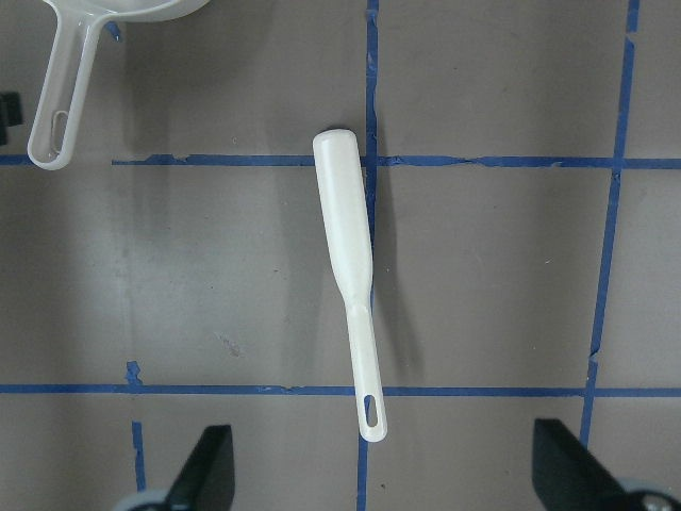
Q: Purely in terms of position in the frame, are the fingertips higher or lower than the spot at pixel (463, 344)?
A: Lower.
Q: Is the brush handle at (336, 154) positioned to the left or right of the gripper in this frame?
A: Left.
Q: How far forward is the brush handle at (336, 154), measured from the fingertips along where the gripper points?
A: 29.0 centimetres.
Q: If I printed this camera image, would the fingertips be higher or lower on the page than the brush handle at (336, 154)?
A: Lower.
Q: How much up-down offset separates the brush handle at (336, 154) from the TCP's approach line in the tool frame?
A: 11.5 centimetres up.
